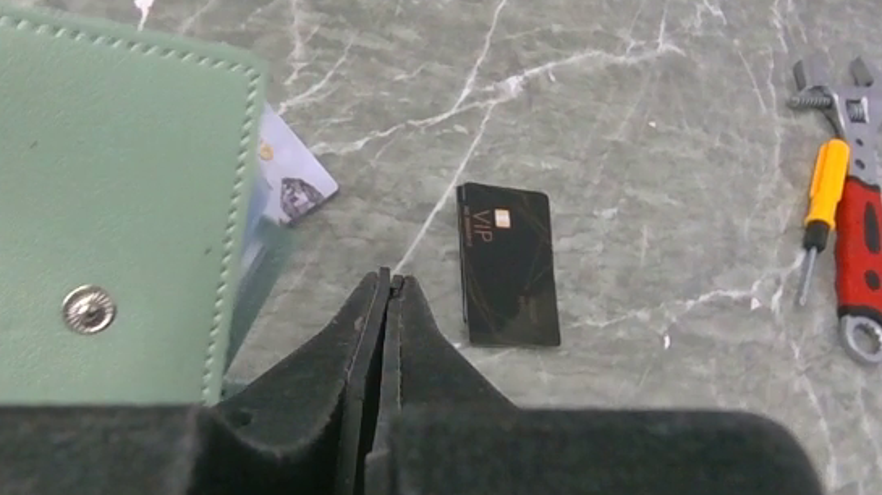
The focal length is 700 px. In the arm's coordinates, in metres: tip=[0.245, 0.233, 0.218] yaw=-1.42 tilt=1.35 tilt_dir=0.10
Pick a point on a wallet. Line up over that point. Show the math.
Wallet: at (86, 117)
Going straight down, the gripper lands at: (302, 440)
Error right in the image ≈ -0.059 m
Error up in the image ≈ 0.016 m
Image right, in the arm's axes = (cos(yaw), sin(yaw)) = (cos(-1.42), sin(-1.42)) = (0.150, -0.989)
Image up, in the arm's axes = (-sin(yaw), cos(yaw)) = (0.989, 0.150)
Move = error right · image right + error up · image up = -0.059 · (0.150, -0.989) + 0.016 · (0.989, 0.150) = (0.007, 0.061) m
New position = tip + move = (0.245, 0.233) + (0.007, 0.061) = (0.252, 0.294) m
Distance to move = √(0.007² + 0.061²) = 0.061 m
Lined up to begin with (within 0.02 m)? 0.061 ≥ 0.02, so no
